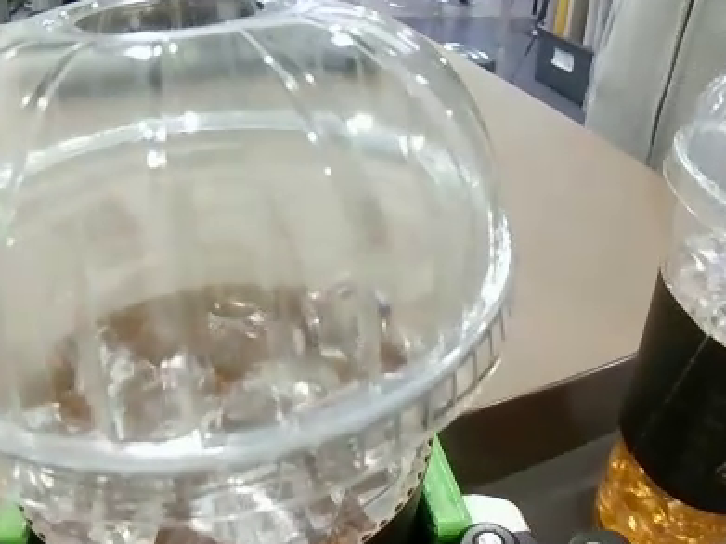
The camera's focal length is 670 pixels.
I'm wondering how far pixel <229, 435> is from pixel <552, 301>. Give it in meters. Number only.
0.309
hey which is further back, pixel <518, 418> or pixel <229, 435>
pixel <518, 418>
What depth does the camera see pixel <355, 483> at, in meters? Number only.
0.096
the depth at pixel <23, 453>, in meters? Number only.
0.075
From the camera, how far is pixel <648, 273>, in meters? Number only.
0.396
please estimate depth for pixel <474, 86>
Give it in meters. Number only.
0.663
